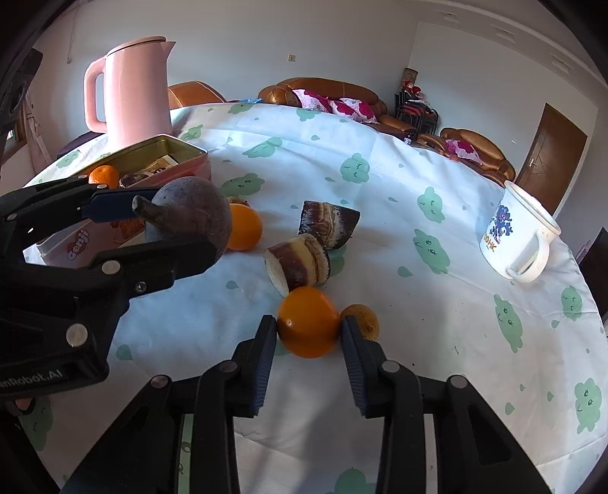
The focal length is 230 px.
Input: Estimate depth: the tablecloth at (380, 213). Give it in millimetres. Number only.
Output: 249
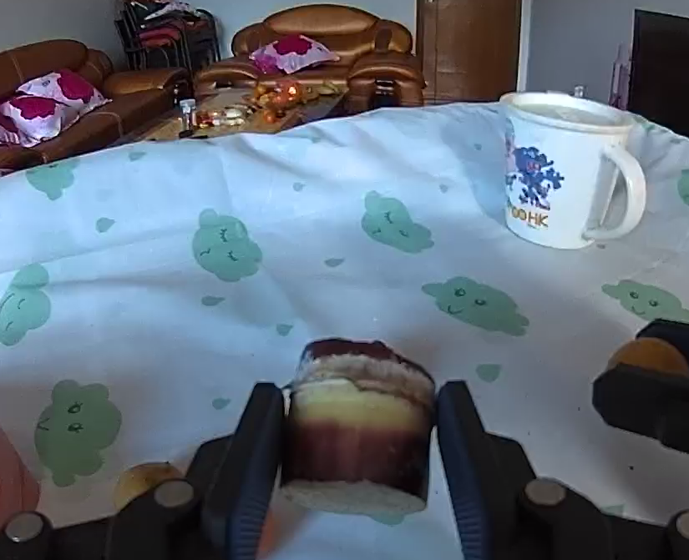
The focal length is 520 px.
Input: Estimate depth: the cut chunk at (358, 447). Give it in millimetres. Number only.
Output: 103
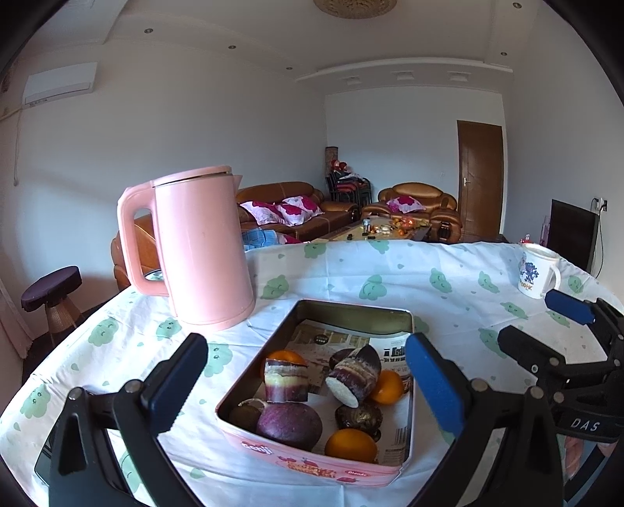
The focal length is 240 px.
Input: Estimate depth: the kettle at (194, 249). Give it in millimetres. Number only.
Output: 293
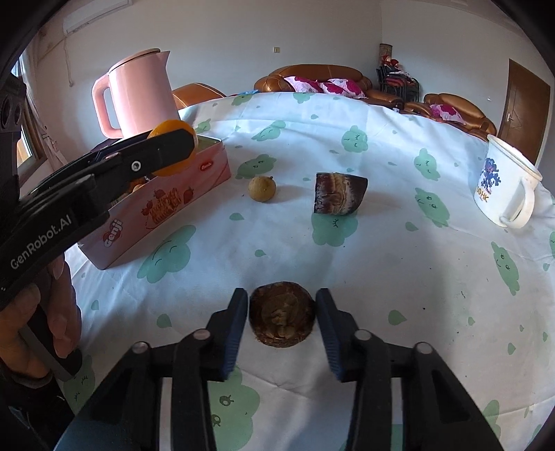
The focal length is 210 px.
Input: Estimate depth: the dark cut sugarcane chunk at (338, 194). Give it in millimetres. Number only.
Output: 165
